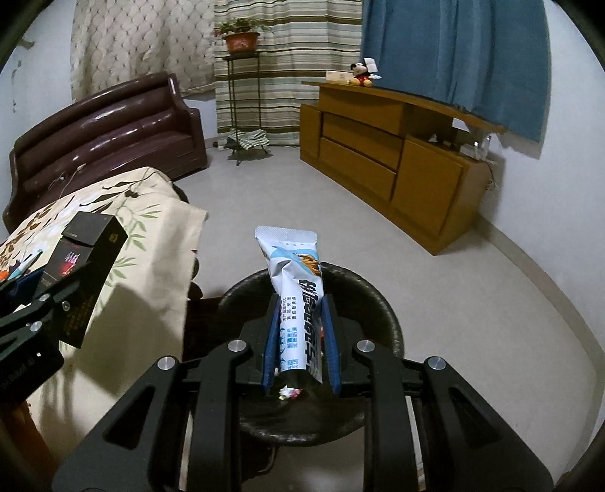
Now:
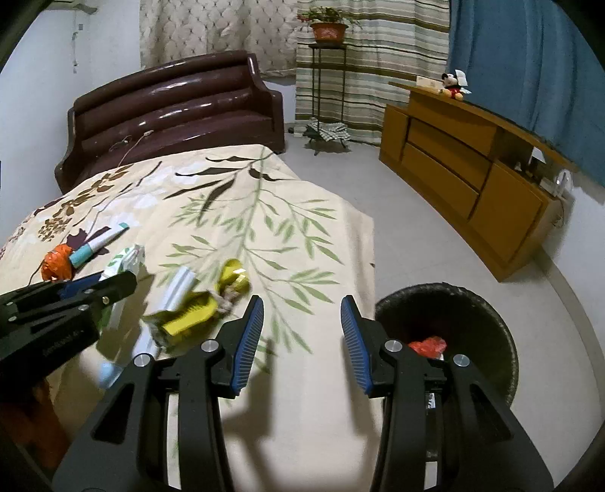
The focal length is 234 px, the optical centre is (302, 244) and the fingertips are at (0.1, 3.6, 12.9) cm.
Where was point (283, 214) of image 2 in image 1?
[125, 222]
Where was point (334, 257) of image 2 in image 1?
[141, 246]
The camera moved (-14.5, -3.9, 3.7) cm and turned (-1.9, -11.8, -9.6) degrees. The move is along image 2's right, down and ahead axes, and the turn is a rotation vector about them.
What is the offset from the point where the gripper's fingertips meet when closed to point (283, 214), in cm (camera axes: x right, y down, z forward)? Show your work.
Match in image 1: (125, 222)
Lens distortion: too large to triangulate
Estimated depth ≈ 23.6 cm
Right of the camera = (x − centre x) × depth ÷ focal length = (283 − 302) × 23.6 ÷ 234 = -1.9 cm
Down from the camera = (y − centre y) × depth ÷ focal length = (214 − 244) × 23.6 ÷ 234 = -3.0 cm
From the fingertips = (right, down, depth) − fingertips = (-1.9, -3.0, 23.6) − (0.1, 3.6, 12.9) = (-2.0, -6.6, 10.7) cm
Would closing now pinch that exact spot? no
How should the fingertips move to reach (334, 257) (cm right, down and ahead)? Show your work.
Match in image 1: (141, 246)
Lens distortion: too large to triangulate
Estimated depth ≈ 19.1 cm
Right of the camera = (x − centre x) × depth ÷ focal length = (334 − 302) × 19.1 ÷ 234 = 2.6 cm
Down from the camera = (y − centre y) × depth ÷ focal length = (257 − 244) × 19.1 ÷ 234 = 1.1 cm
From the fingertips = (right, down, depth) − fingertips = (2.6, 1.1, 19.1) − (0.1, 3.6, 12.9) = (2.5, -2.5, 6.2) cm
Would closing now pinch that exact spot? no
